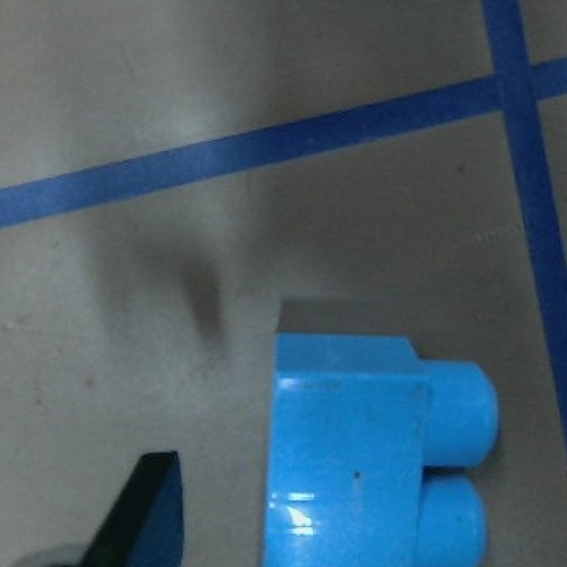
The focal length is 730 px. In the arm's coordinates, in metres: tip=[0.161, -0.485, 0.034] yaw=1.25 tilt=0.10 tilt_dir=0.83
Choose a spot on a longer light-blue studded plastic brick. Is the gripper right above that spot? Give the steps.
Longer light-blue studded plastic brick: at (348, 467)
Going straight down, the gripper lands at: (403, 447)
Gap right in the picture: about -0.012 m
Gap up in the picture: about -0.004 m
Picture right, in the arm's axes = (cos(yaw), sin(yaw)) = (cos(1.25), sin(1.25)) = (0.315, 0.949)
Picture up, in the arm's axes = (-sin(yaw), cos(yaw)) = (-0.949, 0.315)
Move = gap right * picture right + gap up * picture up = -0.012 * (0.315, 0.949) + (-0.004) * (-0.949, 0.315) = (0.000, -0.013) m
Goal = tip + move = (0.161, -0.485) + (0.000, -0.013) = (0.161, -0.498) m
Length of the move = sqrt(0.000^2 + (-0.013)^2) = 0.013 m
Lined up (within 0.02 m)? 0.013 < 0.02, so yes
